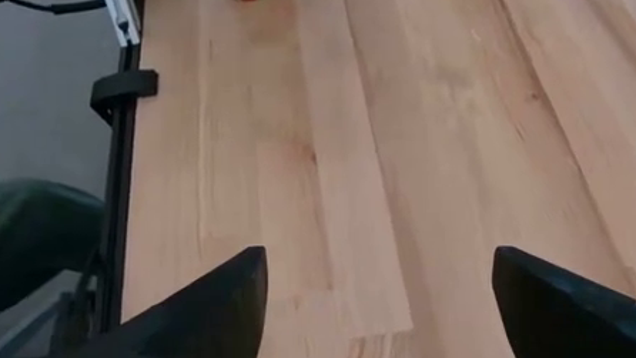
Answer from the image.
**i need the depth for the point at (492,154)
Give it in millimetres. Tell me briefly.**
I'd estimate 332 mm.

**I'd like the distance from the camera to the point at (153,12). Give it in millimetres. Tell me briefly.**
Looks like 474 mm.

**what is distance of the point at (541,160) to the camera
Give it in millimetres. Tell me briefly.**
It's roughly 324 mm from the lens.

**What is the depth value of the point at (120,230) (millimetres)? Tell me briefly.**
It's about 360 mm away.

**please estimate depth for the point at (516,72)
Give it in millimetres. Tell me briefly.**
I'd say 363 mm.

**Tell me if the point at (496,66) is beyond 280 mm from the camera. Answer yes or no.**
yes

